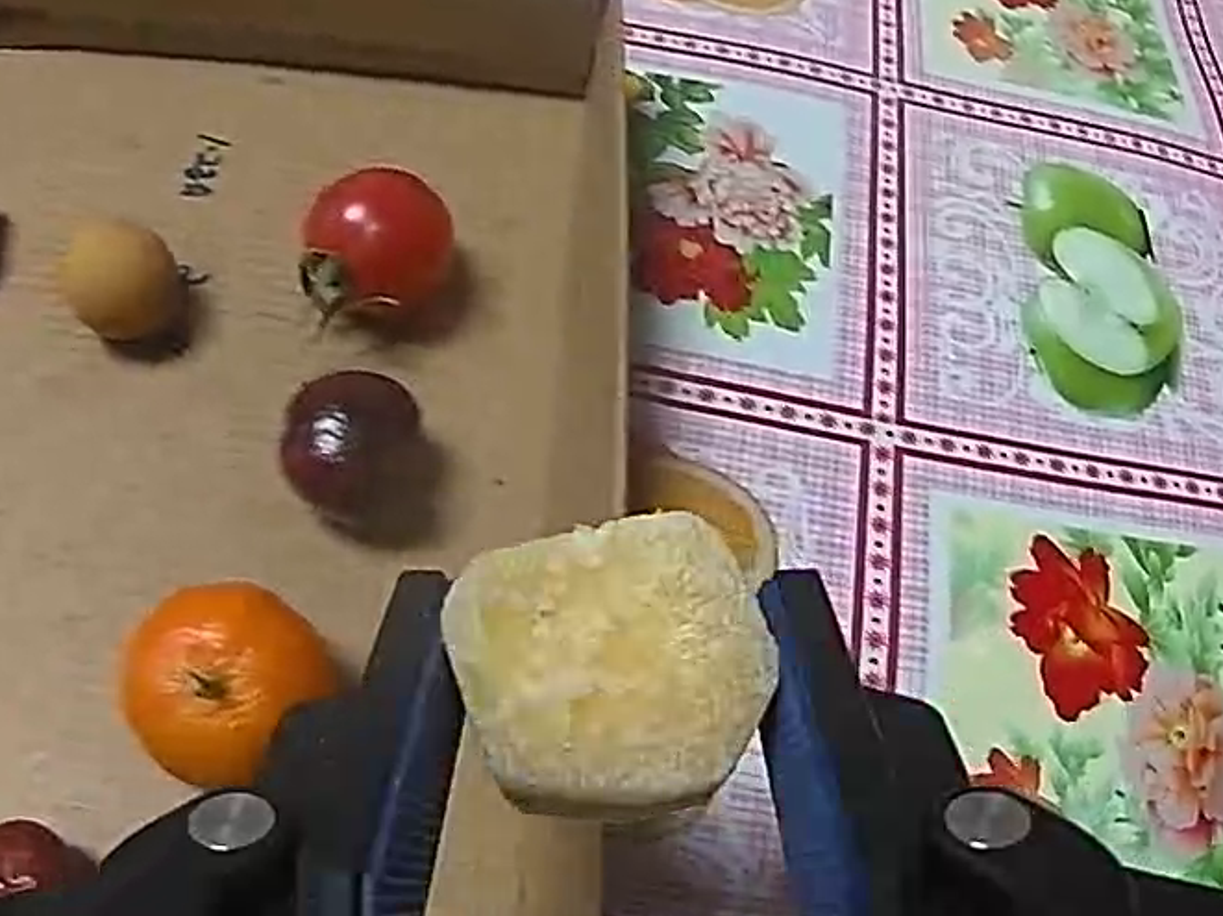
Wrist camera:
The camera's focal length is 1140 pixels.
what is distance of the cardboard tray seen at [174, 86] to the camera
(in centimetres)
29.4cm

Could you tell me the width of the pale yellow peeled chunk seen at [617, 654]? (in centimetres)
2.9cm

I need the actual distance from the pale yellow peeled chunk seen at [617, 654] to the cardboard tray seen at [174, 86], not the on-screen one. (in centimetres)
24.4cm

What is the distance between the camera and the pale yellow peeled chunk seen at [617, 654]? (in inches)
4.0in

